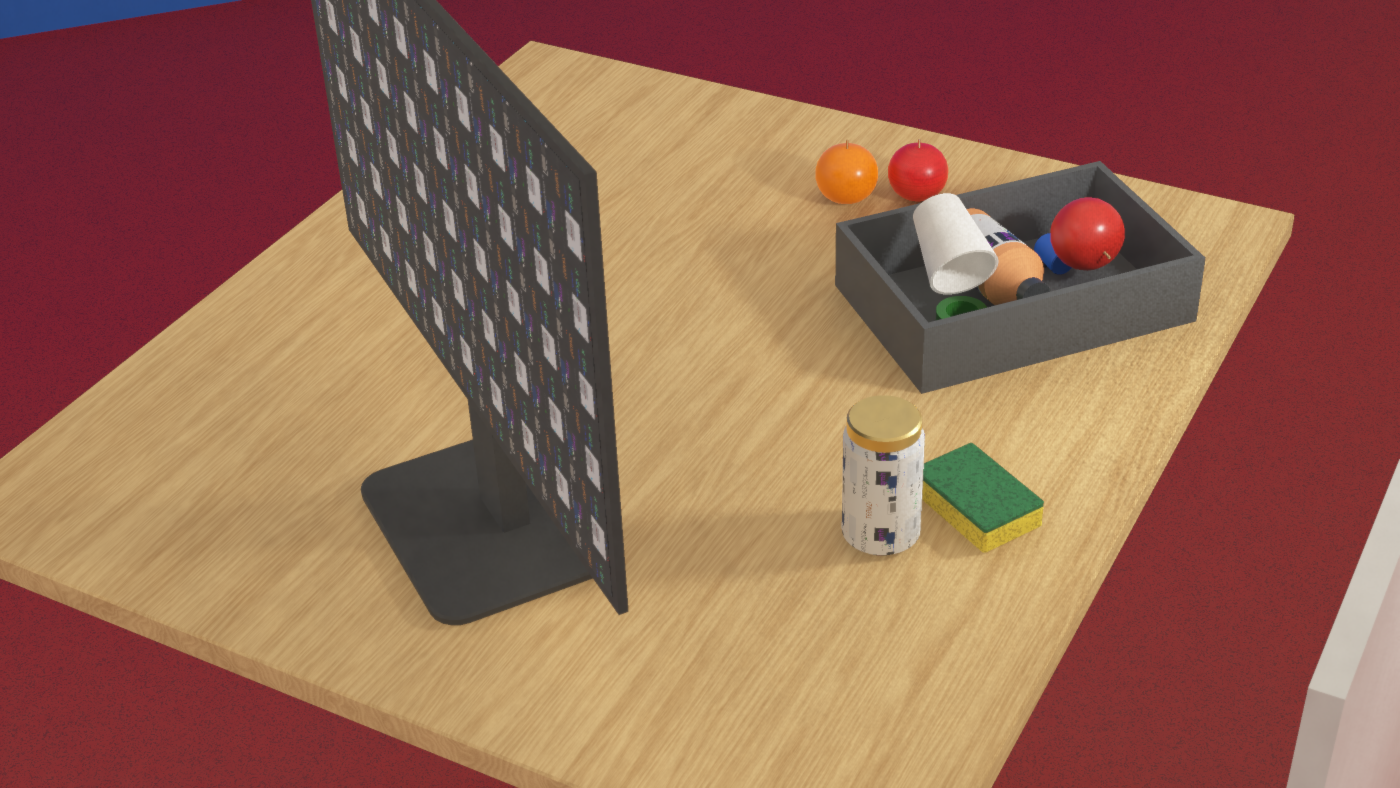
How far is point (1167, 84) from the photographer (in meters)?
3.83

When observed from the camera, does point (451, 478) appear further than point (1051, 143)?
No

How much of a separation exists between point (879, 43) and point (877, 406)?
247.5 centimetres

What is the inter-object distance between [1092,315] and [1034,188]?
0.648 ft

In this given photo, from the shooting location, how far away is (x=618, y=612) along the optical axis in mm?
1432

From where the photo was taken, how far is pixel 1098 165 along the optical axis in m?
2.05

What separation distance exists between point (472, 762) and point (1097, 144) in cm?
242.0

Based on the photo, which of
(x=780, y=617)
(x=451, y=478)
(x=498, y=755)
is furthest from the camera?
(x=451, y=478)

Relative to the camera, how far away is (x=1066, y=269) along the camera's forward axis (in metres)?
2.01

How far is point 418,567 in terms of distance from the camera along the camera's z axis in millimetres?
1681

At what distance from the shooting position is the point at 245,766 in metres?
2.49

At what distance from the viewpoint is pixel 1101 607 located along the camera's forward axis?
8.770ft

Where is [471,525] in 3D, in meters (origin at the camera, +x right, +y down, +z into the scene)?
(-0.199, 0.115, 1.722)

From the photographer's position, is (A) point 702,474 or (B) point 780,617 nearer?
(B) point 780,617

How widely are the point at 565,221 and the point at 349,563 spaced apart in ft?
1.79

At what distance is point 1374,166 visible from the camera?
3.56 meters

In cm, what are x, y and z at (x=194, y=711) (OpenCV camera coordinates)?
(-65.8, 41.3, 257.1)
